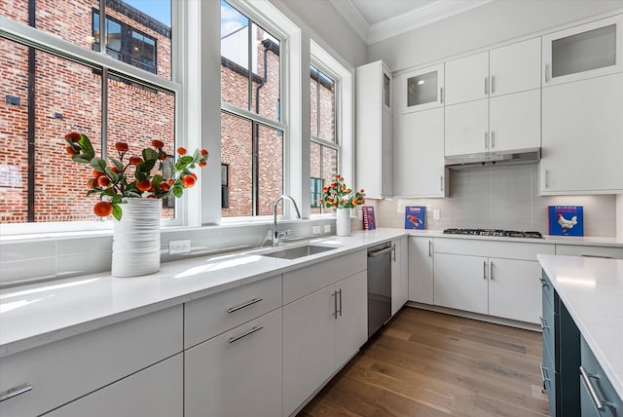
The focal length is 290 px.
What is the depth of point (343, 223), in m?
2.871
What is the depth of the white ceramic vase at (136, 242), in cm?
123.5
